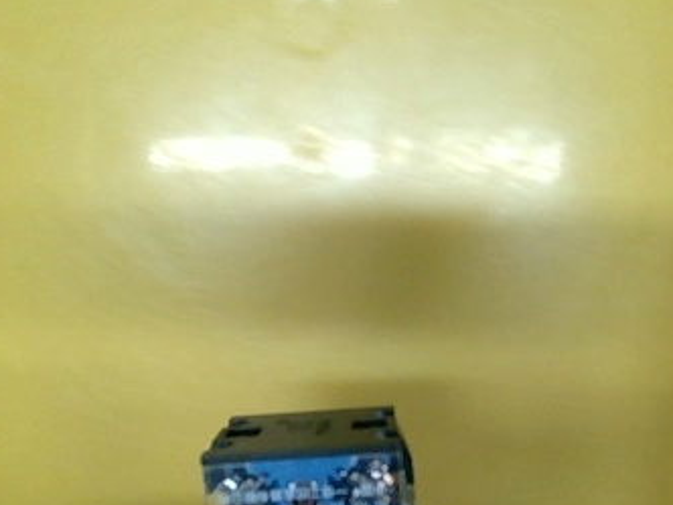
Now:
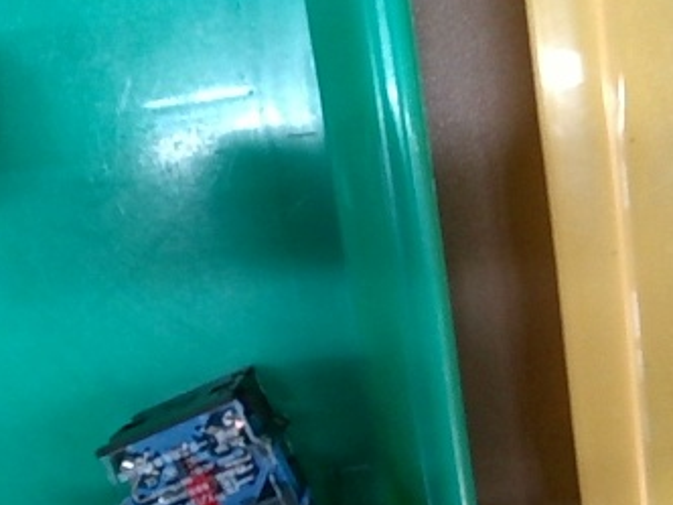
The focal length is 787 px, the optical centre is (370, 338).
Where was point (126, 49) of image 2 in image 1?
out of view
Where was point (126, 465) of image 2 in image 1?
moved
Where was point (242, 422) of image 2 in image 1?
moved
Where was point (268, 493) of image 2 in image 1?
moved
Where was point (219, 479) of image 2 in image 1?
moved
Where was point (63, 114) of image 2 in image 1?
out of view
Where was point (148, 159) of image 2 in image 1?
out of view
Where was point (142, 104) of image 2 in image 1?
out of view
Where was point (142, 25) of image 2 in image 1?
out of view
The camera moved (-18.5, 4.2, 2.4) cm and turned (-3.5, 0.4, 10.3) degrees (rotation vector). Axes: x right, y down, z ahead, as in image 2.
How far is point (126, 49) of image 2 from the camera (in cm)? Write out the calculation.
Match in image 1: out of view, so can't triangulate
Estimated depth ≈ 17.5 cm
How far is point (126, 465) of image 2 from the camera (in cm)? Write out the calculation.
Match in image 1: it moved, so can't triangulate
Estimated depth ≈ 17.0 cm
